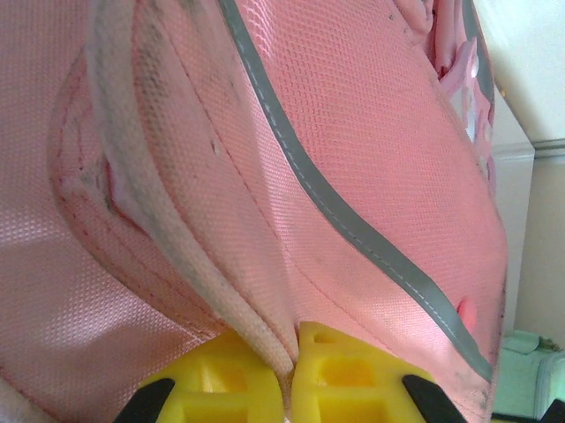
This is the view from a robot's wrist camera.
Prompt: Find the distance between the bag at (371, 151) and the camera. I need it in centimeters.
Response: 13.5 cm

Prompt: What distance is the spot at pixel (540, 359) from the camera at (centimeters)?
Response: 46.8 cm

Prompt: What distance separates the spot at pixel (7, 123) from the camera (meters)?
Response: 0.073 m

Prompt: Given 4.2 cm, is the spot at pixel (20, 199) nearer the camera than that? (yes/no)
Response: no

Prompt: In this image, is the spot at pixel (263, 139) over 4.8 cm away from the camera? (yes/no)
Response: yes

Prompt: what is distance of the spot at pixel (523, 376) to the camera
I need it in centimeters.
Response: 46.0 cm

